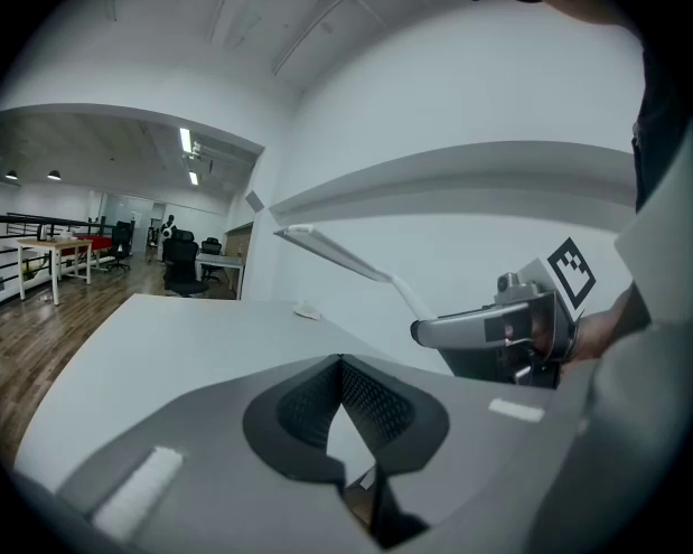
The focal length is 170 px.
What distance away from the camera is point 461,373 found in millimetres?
132

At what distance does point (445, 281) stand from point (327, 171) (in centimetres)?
77.9

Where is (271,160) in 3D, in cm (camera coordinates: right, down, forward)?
(-76.4, -120.0, 143.6)

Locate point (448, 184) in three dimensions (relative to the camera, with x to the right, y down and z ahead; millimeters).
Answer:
(381, -345, 528)

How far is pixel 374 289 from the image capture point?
0.74m

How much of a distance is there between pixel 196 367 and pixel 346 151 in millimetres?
1027

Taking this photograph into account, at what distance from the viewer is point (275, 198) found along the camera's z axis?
1.35m

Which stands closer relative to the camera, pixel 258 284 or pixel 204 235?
pixel 258 284

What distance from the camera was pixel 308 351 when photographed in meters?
0.57

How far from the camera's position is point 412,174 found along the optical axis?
1.913 ft

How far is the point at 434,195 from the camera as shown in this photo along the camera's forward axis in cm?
56.7

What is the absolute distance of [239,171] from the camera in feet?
12.14

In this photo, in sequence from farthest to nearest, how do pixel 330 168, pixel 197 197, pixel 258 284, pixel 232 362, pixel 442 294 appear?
pixel 197 197 → pixel 258 284 → pixel 330 168 → pixel 442 294 → pixel 232 362

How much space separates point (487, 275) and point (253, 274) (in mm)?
1759

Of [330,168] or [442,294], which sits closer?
[442,294]

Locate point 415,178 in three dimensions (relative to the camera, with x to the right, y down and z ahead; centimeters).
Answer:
(28.8, -40.6, 61.0)

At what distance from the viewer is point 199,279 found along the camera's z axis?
6.902 feet

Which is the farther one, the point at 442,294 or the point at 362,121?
the point at 362,121

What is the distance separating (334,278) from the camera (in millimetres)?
943

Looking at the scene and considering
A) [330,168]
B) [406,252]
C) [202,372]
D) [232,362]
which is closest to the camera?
[202,372]

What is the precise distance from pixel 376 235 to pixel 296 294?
780mm

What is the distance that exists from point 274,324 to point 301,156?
1.21 metres

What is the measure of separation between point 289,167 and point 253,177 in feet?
1.84
